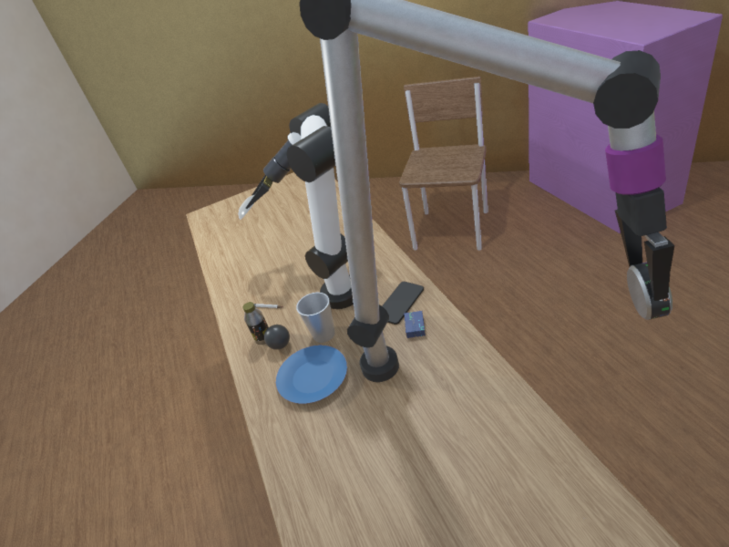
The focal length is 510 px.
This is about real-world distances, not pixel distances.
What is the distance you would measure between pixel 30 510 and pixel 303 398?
1.80m

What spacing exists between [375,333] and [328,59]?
0.58 meters

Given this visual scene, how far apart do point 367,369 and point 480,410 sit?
27.1 cm

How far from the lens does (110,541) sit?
2005 mm

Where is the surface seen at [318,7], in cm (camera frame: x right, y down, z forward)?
(-6.0, -34.9, 66.6)

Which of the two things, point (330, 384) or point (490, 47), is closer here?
point (490, 47)

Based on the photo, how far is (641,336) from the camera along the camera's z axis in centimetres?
222.9

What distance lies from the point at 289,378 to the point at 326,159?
0.54m

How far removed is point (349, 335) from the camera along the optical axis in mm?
1124

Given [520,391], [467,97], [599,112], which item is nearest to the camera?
[599,112]

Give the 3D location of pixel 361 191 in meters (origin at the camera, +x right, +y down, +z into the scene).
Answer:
(-0.005, -0.140, 0.870)

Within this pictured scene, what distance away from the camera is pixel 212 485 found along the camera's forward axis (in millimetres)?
2102

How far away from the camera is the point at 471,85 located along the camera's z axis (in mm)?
2718

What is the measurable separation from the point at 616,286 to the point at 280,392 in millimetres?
1936

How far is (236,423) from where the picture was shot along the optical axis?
2.33 metres

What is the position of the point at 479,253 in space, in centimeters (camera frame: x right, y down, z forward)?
(65.9, -11.2, 290.1)

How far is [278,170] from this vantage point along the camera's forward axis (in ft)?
4.67

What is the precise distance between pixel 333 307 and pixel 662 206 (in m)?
0.91

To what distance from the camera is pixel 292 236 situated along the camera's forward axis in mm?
1767

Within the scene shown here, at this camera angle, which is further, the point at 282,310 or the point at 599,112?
the point at 282,310

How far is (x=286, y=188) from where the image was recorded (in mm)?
2058

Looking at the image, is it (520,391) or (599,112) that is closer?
(599,112)

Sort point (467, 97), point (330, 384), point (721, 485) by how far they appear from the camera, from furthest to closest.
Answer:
1. point (467, 97)
2. point (721, 485)
3. point (330, 384)
